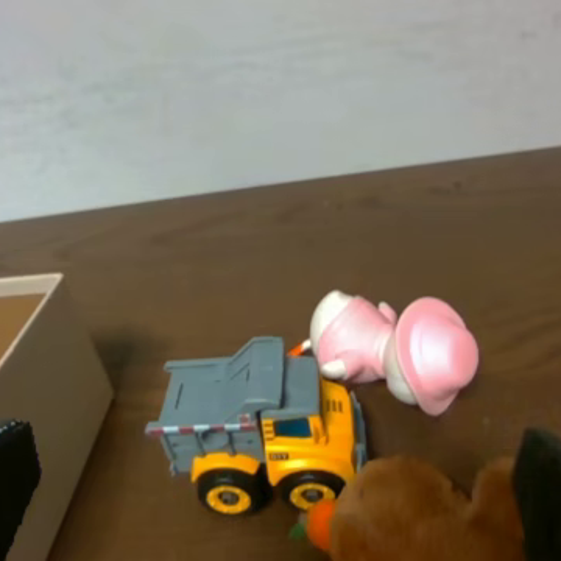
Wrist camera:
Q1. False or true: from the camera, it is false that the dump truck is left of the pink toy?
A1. false

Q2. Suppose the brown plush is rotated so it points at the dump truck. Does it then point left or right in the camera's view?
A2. left

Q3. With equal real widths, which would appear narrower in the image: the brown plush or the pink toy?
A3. the pink toy

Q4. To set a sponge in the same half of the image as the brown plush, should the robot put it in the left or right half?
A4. right

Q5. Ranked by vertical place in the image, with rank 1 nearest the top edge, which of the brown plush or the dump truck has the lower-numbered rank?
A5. the dump truck

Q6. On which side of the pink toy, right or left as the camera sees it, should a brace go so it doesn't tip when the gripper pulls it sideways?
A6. left

